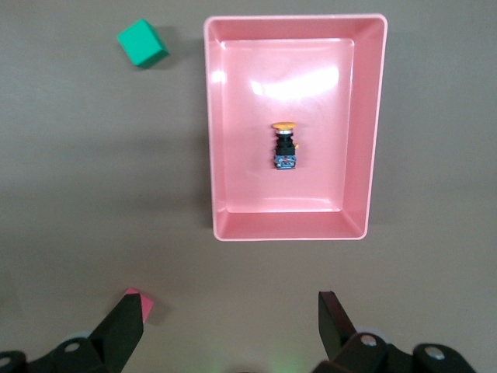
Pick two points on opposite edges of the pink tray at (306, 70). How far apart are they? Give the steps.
Actual size ≈ 32.4 cm
Edge pixels: (295, 16), (298, 238)
Size in the image = √((298 - 295)² + (238 - 16)²) = 222 px
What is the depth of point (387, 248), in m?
0.59
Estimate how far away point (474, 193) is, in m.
0.55
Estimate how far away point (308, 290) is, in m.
0.62
